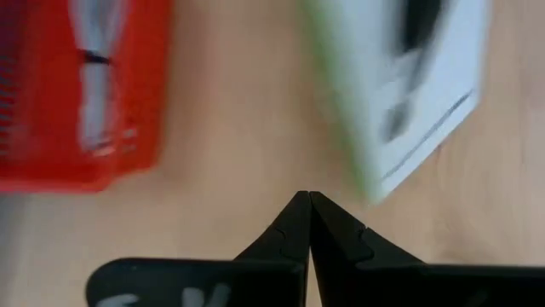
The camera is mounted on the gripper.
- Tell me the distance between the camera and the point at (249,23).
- 161mm.
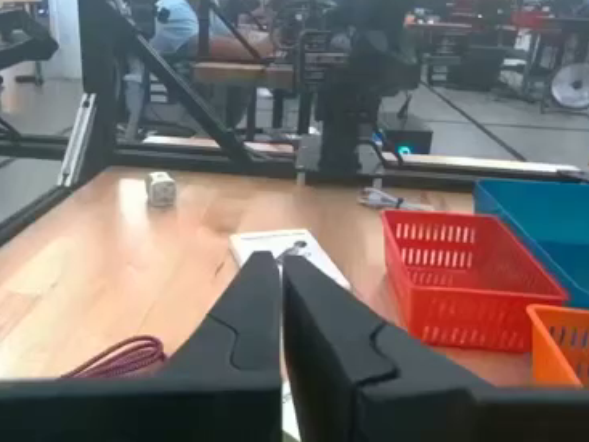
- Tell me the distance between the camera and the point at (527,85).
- 4426mm.
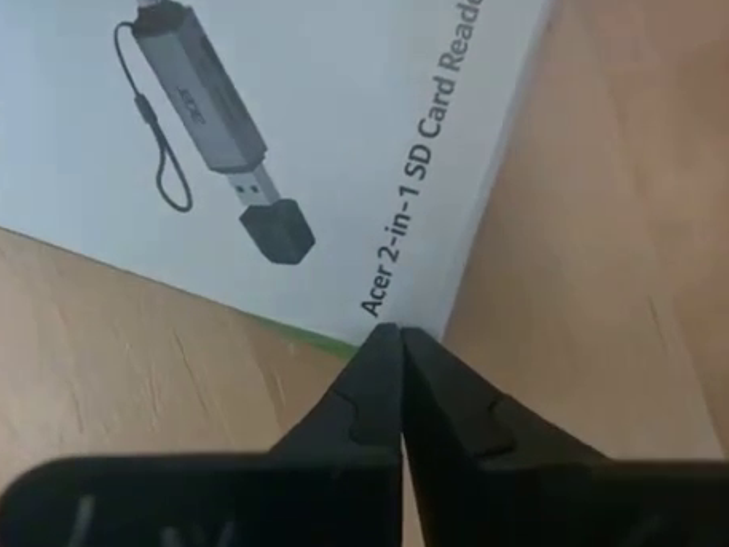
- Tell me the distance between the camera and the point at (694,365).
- 109mm.
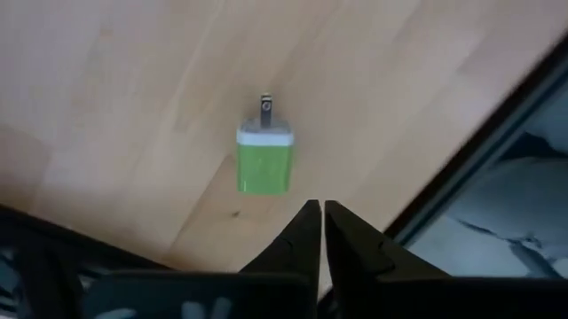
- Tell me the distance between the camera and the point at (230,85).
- 165mm.
